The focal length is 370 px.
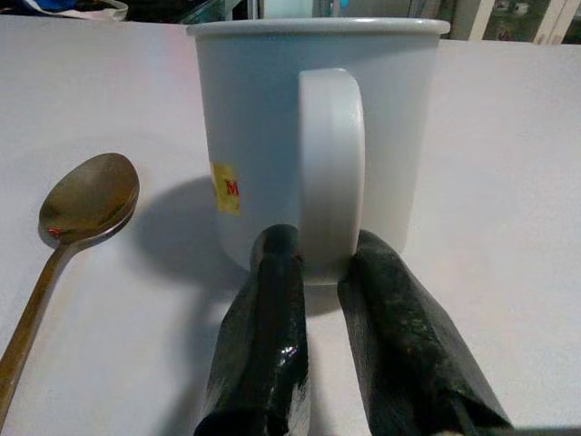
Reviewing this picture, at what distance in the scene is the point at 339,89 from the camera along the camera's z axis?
0.272 ft

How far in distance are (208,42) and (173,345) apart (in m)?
0.096

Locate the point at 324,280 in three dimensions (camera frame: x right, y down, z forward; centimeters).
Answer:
(0.8, 1.5, 8.3)

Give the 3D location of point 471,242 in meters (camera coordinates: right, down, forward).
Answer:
(0.082, 0.013, 0.167)

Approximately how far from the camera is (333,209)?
0.247 ft

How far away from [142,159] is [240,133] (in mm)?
121

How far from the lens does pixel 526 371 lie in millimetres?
117

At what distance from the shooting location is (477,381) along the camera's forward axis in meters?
0.058

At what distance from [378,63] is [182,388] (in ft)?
0.350

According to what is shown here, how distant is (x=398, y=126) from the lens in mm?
110

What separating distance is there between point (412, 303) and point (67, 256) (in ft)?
0.454

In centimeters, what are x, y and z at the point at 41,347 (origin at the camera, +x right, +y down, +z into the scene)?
(-8.0, 4.3, 11.9)

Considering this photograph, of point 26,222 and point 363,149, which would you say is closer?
point 363,149

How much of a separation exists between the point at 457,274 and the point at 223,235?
9.6cm

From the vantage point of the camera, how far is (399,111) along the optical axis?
0.356ft

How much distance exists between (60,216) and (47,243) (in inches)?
0.52

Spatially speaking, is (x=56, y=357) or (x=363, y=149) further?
(x=56, y=357)

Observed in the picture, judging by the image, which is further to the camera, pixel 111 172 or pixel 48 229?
pixel 111 172

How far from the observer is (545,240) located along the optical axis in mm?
168

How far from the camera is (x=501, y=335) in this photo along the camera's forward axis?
0.420 ft

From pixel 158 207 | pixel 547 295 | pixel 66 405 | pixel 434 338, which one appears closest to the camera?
pixel 434 338

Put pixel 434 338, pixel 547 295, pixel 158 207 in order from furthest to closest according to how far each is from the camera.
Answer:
pixel 158 207
pixel 547 295
pixel 434 338

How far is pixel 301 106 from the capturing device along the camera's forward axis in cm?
7.9
